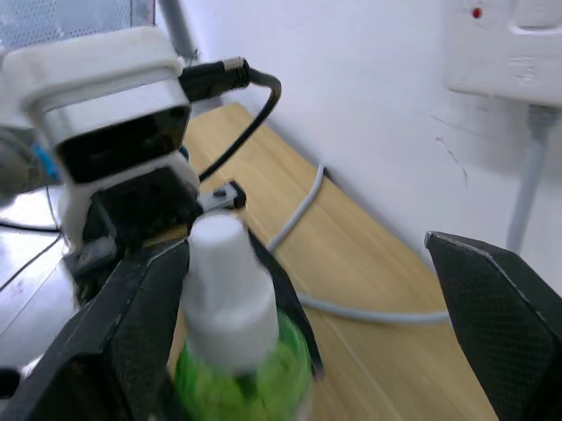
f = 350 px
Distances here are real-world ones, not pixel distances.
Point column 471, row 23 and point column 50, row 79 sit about 0.177 m from each other.
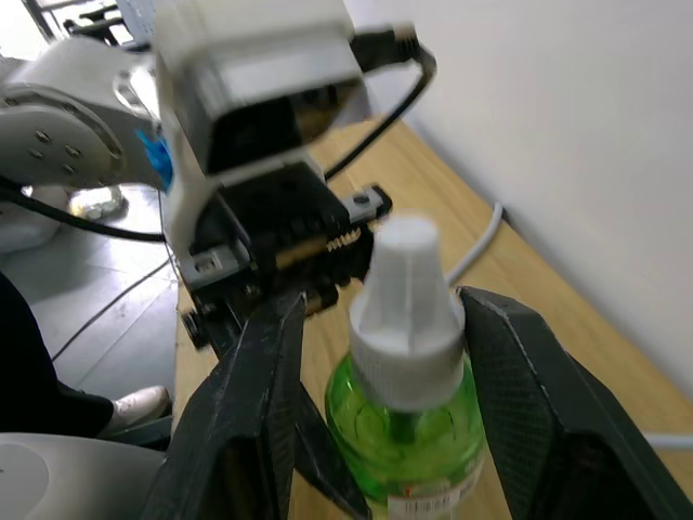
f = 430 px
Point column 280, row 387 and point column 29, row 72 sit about 0.199 m from each other.
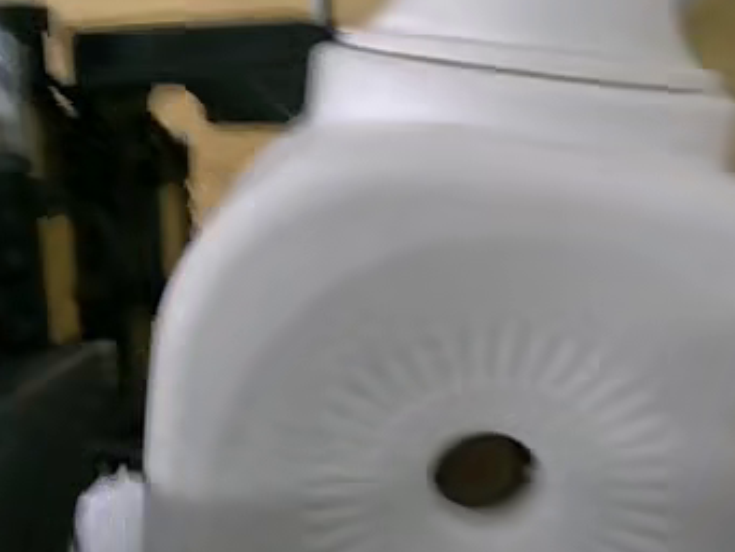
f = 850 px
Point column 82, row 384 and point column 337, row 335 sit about 0.035 m from each other.
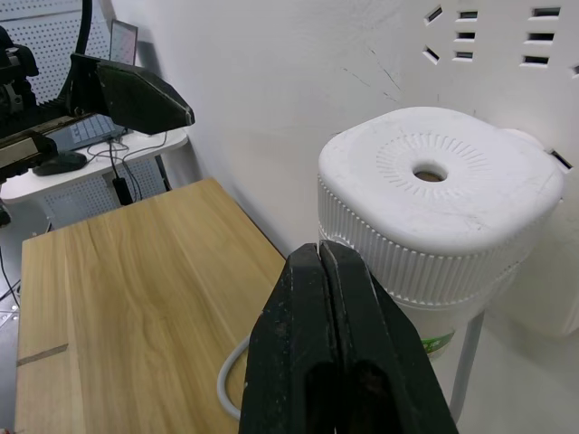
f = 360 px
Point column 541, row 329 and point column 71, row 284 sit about 0.443 m from each other.
